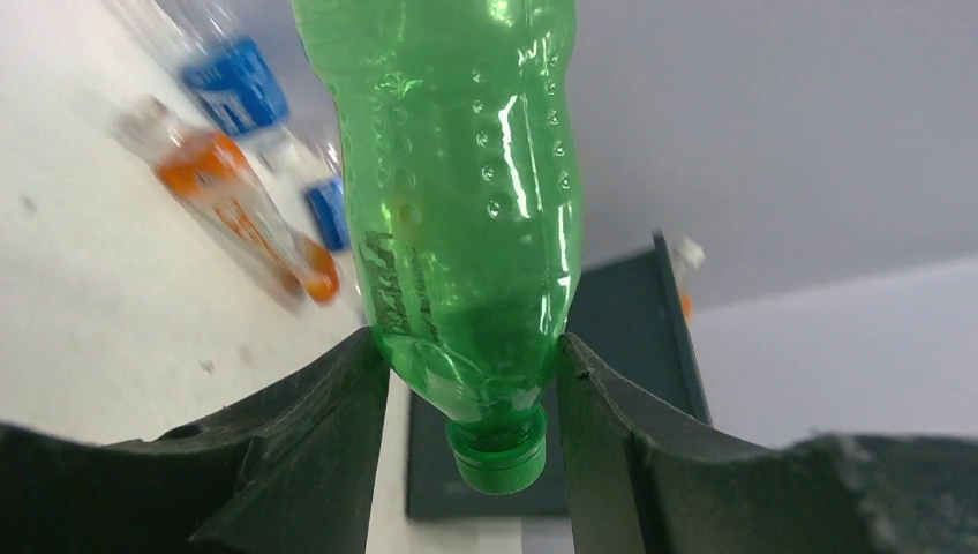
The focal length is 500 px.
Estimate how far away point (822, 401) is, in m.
0.806
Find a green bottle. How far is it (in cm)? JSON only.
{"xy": [443, 69], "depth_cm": 10.3}
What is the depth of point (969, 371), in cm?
74.8
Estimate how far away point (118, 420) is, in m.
0.319
